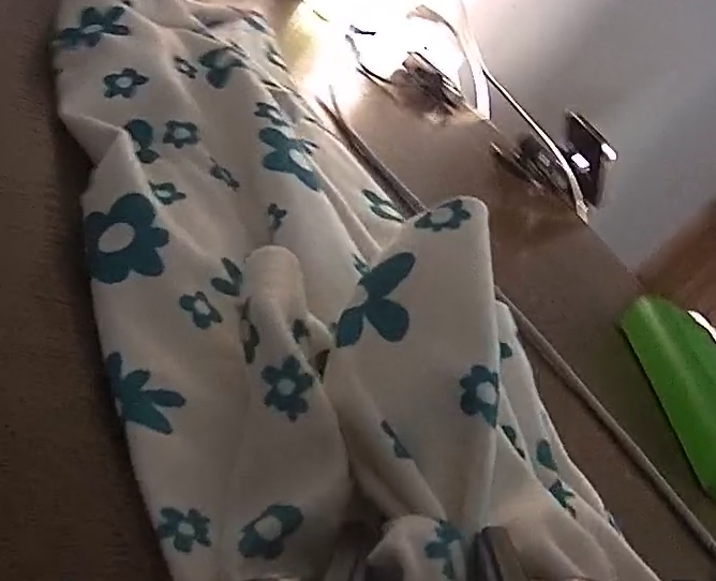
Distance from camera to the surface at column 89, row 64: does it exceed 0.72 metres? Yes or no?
no
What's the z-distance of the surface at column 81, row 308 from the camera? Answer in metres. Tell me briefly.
Close to 0.207 metres.
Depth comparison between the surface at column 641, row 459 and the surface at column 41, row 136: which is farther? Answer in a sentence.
The surface at column 641, row 459 is further away.
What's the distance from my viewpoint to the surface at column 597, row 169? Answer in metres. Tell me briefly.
Estimated at 0.705 metres.
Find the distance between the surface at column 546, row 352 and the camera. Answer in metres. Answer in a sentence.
It's roughly 0.373 metres from the lens.
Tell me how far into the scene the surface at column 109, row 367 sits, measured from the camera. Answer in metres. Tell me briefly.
0.190 metres from the camera.
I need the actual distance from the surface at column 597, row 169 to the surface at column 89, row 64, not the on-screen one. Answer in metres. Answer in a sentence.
That's roughly 0.524 metres.
